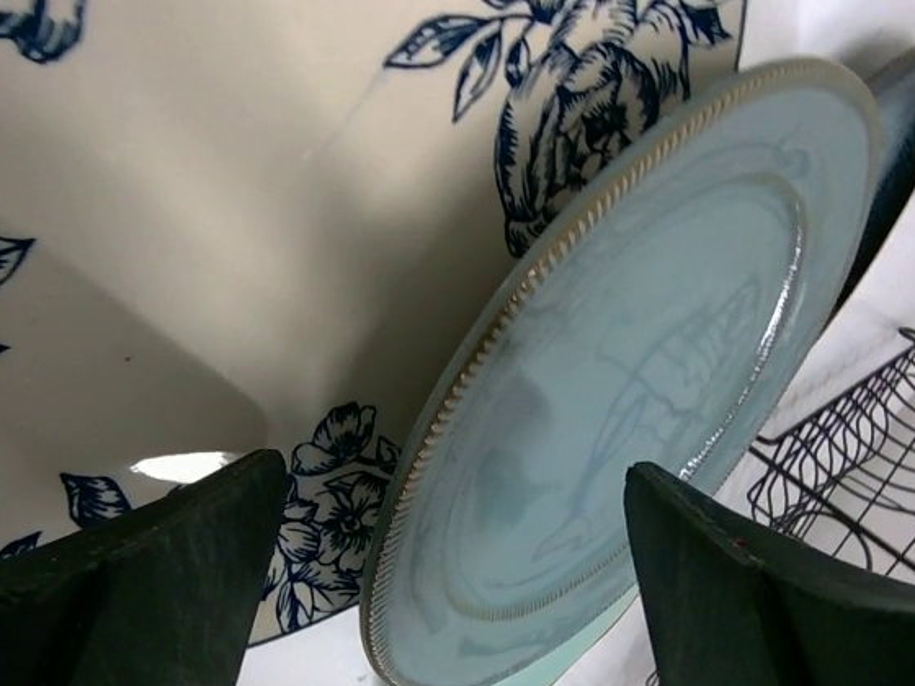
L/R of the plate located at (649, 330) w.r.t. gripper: Right
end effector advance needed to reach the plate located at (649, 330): 5.7cm
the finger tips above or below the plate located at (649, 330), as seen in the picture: Below
